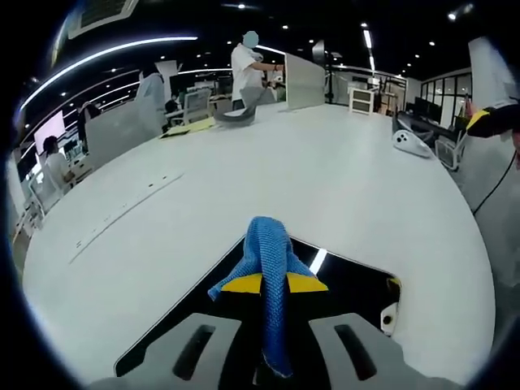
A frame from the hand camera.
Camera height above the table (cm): 13
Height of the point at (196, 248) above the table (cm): 0
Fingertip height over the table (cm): 2
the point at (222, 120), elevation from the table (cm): 3
